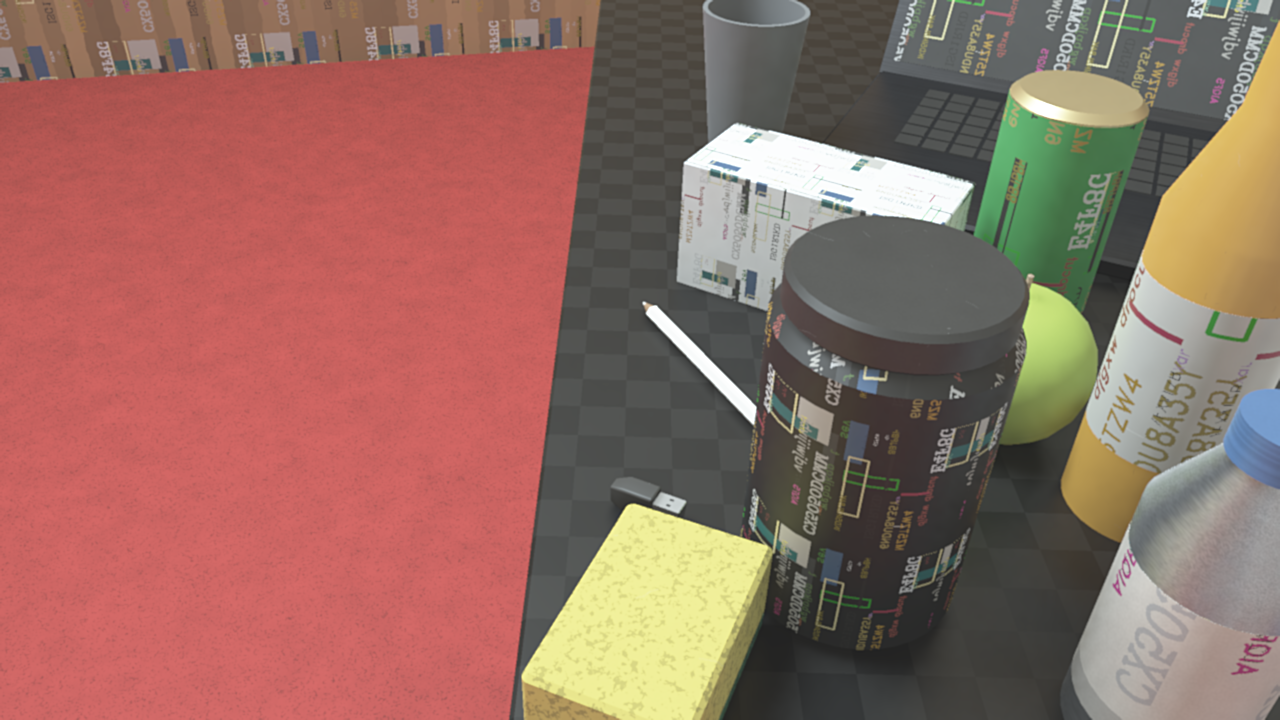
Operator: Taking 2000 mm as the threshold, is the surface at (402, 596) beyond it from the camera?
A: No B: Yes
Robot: A
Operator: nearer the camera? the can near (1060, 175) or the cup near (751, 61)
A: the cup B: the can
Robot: B
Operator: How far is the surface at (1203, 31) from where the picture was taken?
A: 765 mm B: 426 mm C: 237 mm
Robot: A
